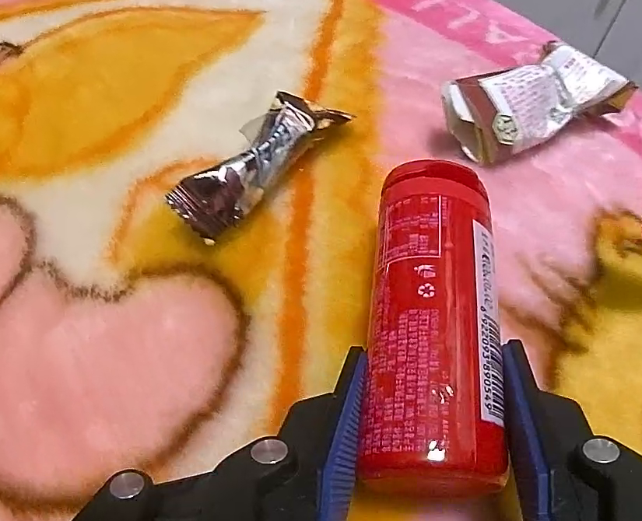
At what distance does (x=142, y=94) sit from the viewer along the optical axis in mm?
188

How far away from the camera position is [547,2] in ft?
2.205

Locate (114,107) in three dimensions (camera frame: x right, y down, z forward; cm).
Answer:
(-8.9, -6.1, 18.1)

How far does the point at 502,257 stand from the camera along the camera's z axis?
0.158 meters

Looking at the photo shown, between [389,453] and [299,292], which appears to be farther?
[299,292]

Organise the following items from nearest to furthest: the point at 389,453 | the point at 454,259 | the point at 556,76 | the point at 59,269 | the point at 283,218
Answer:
the point at 389,453
the point at 454,259
the point at 59,269
the point at 283,218
the point at 556,76

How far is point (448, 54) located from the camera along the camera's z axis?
24.5cm

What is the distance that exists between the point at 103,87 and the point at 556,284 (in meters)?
0.203

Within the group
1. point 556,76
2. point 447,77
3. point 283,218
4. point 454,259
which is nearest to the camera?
point 454,259

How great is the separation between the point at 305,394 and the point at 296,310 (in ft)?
0.084

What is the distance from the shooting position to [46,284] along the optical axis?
0.429 ft

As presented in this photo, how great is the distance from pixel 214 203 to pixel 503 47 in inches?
8.78

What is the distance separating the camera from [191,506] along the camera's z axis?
75 mm

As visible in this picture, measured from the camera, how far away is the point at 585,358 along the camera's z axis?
136 mm

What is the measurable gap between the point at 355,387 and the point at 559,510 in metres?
0.053

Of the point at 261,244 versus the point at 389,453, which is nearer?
the point at 389,453

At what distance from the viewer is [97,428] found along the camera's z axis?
4.29 inches

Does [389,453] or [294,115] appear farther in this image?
[294,115]

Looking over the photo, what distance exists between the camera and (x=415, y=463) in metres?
0.087

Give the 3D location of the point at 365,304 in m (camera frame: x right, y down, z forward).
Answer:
(0.013, 0.013, 0.141)

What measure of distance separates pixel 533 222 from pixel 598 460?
0.122 meters

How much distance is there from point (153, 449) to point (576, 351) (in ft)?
0.425

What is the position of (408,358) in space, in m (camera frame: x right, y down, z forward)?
(0.018, 0.021, 0.100)
